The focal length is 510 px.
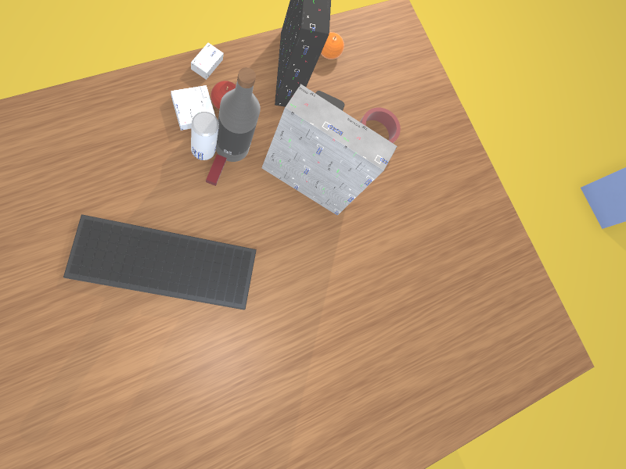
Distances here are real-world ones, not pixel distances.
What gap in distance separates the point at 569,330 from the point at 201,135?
0.970m

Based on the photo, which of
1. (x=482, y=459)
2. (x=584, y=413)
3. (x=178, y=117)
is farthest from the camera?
(x=584, y=413)

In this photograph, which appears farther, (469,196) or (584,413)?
(584,413)

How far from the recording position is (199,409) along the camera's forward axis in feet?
3.299

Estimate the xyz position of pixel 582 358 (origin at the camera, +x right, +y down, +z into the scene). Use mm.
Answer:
(647, 298, 1231)

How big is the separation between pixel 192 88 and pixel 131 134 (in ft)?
0.548

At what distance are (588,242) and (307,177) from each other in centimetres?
148.1

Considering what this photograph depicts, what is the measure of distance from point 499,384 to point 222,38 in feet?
4.865

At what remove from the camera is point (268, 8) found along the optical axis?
195.3 centimetres

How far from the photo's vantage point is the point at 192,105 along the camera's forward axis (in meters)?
1.122

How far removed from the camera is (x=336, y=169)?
977mm

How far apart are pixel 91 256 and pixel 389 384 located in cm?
66.9

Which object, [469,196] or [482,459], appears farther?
[482,459]

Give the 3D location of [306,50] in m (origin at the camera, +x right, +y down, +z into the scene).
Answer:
(-0.013, -0.354, 0.984)

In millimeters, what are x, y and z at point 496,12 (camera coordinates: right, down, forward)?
(792, -961, 2213)

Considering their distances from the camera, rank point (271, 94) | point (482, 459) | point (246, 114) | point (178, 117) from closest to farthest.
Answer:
point (246, 114), point (178, 117), point (271, 94), point (482, 459)

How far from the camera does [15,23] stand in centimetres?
171.2

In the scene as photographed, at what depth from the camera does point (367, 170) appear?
0.920m

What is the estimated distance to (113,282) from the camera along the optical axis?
1.010 meters

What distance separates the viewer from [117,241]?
3.372 ft

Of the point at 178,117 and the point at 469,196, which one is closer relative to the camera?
the point at 178,117

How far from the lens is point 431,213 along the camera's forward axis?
122.7 cm

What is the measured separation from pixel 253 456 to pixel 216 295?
32.4cm
